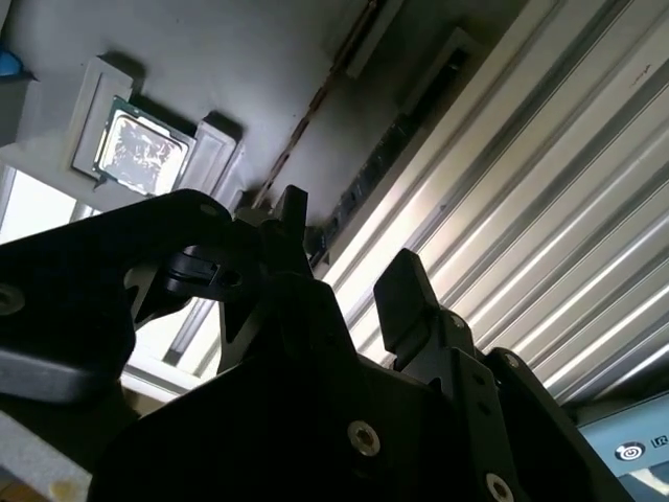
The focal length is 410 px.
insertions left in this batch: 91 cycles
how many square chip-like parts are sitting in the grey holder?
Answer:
just one
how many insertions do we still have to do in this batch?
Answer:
There are 91 cycles left in this batch.
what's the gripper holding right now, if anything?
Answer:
nothing that I can see
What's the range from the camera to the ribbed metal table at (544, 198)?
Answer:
20.9 cm
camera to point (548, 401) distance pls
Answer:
9.7 cm
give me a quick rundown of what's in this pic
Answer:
A black robot gripper is over a grey work surface with a square, chip-like part in a grey holder, next to a ribbed metal surface and a light blue piece with a round logo at the lower right.
